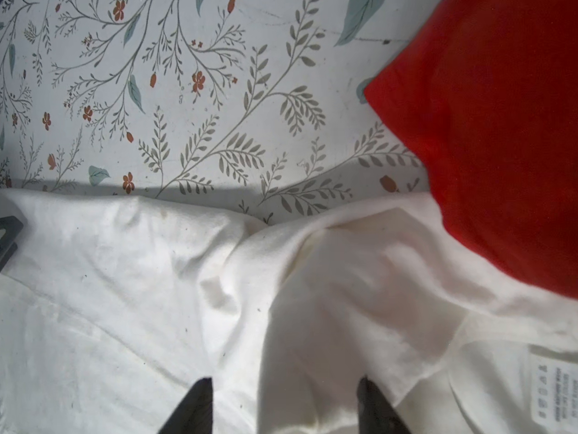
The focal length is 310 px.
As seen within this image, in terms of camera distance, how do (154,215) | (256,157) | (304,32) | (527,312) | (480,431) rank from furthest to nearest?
(154,215) → (256,157) → (304,32) → (480,431) → (527,312)

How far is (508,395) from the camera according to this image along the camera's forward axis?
0.148m

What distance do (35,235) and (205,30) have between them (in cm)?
29.3

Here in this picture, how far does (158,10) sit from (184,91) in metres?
0.063

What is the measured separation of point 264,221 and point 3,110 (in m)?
0.380

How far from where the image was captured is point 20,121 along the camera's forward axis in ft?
1.139

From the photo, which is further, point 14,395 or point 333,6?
point 14,395

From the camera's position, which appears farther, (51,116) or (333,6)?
(51,116)

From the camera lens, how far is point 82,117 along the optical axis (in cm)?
29.1

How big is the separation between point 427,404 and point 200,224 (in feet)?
0.546

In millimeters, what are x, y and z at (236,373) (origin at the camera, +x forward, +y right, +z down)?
(200, -34, 95)

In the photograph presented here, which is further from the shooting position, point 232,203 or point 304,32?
point 232,203

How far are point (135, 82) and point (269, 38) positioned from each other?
128 mm

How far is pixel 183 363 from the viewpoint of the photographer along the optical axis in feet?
0.825

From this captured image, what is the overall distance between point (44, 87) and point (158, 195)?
193 mm

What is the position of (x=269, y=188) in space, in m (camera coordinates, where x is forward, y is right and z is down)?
(0.201, -0.013, -0.017)

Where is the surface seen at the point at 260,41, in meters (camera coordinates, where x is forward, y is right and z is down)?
(0.195, -0.018, -0.103)

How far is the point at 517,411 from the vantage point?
0.481 ft

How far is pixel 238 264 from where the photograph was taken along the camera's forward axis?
0.177 m

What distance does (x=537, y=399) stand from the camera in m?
0.143

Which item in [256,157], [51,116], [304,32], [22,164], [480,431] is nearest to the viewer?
[480,431]

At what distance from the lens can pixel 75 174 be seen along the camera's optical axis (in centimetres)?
30.4

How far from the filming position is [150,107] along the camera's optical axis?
0.808 ft
